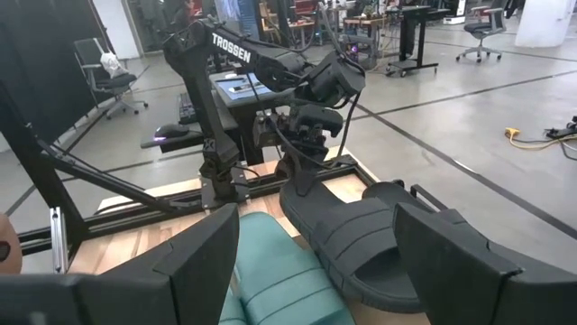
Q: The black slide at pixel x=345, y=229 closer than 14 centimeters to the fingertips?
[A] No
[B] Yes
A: [A] No
